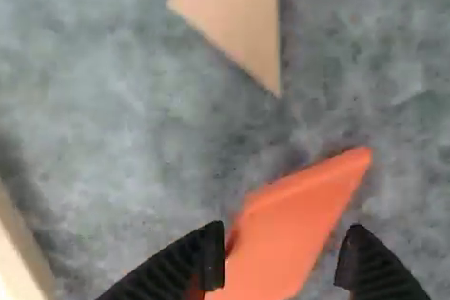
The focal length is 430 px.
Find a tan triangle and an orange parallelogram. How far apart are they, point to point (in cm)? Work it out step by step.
Tan triangle: at (233, 1), depth ≈ 9.8 cm
Orange parallelogram: at (286, 226), depth ≈ 11.5 cm
Gap across the image ≈ 5.5 cm
Depth gap = 11.5 − 9.8 = 1.7 cm
Total distance = √(gap across the image² + depth gap²) = √(5.5² + 1.7²) = 5.8 cm
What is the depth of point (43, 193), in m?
0.127
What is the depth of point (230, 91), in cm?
11.3
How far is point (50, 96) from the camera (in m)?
0.115
